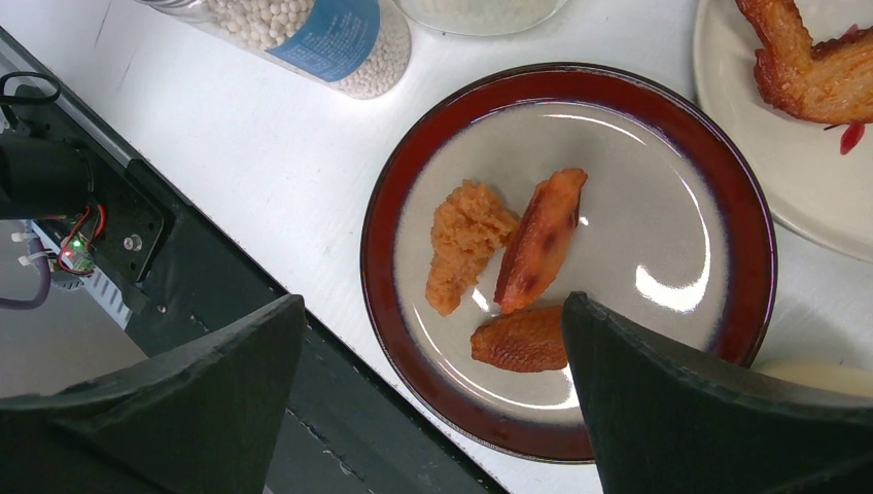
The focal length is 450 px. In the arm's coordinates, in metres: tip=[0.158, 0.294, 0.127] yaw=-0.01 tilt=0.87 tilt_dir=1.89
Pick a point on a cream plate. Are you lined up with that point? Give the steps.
Cream plate: at (816, 182)
Spot straight below the gripper: (499, 271)
Offset right in the picture ~ 0.142 m
Offset up in the picture ~ 0.043 m
Picture right, in the arm's axes = (cos(yaw), sin(yaw)) = (cos(-0.01), sin(-0.01)) = (1.000, -0.010)
Picture up, in the arm's axes = (-sin(yaw), cos(yaw)) = (0.010, 1.000)
Move = offset right * picture right + offset up * picture up = 0.142 * (1.000, -0.010) + 0.043 * (0.010, 1.000) = (0.142, 0.042) m
New position = tip + move = (0.158, 0.294) + (0.142, 0.042) = (0.300, 0.336) m
Distance to move = sqrt(0.142**2 + 0.042**2) = 0.148 m
Lined up (within 0.02 m)? 0.148 >= 0.02, so no
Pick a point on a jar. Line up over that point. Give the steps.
Jar: at (338, 40)
Spot straight below the gripper: (499, 271)
Offset right in the picture ~ -0.061 m
Offset up in the picture ~ 0.109 m
Picture right, in the arm's axes = (cos(yaw), sin(yaw)) = (cos(-0.01), sin(-0.01)) = (1.000, -0.010)
Picture up, in the arm's axes = (-sin(yaw), cos(yaw)) = (0.010, 1.000)
Move = offset right * picture right + offset up * picture up = -0.061 * (1.000, -0.010) + 0.109 * (0.010, 1.000) = (-0.060, 0.110) m
New position = tip + move = (0.158, 0.294) + (-0.060, 0.110) = (0.098, 0.404) m
Distance to move = sqrt((-0.060)**2 + 0.110**2) = 0.125 m
Already lined up (within 0.02 m)? 0.125 >= 0.02, so no
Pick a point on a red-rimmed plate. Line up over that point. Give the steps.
Red-rimmed plate: at (671, 257)
Spot straight below the gripper: (499, 271)
Offset right in the picture ~ 0.084 m
Offset up in the picture ~ 0.009 m
Picture right, in the arm's axes = (cos(yaw), sin(yaw)) = (cos(-0.01), sin(-0.01)) = (1.000, -0.010)
Picture up, in the arm's axes = (-sin(yaw), cos(yaw)) = (0.010, 1.000)
Move = offset right * picture right + offset up * picture up = 0.084 * (1.000, -0.010) + 0.009 * (0.010, 1.000) = (0.084, 0.008) m
New position = tip + move = (0.158, 0.294) + (0.084, 0.008) = (0.242, 0.302) m
Distance to move = sqrt(0.084**2 + 0.008**2) = 0.084 m
Already lined up (within 0.02 m)? 0.084 >= 0.02, so no
